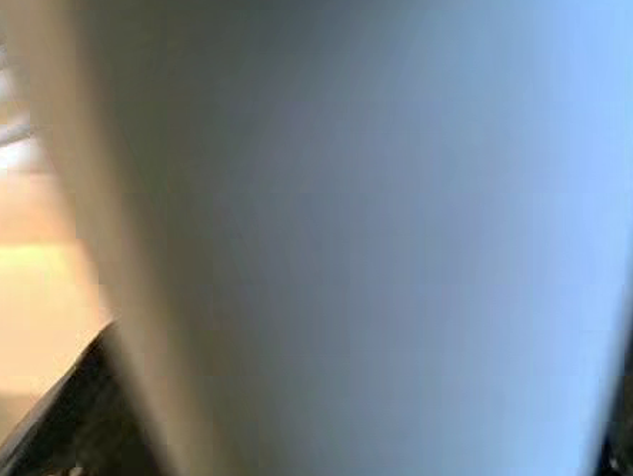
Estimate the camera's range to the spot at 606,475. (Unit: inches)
About 2.5 inches.
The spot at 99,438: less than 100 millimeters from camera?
yes
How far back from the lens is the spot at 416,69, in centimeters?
The depth is 5.0 centimeters.
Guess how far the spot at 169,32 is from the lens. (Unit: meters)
The spot at 169,32 sits about 0.051 meters away.
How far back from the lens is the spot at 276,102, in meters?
The depth is 0.051 meters.
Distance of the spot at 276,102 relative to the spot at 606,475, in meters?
It comes to 0.056 meters.
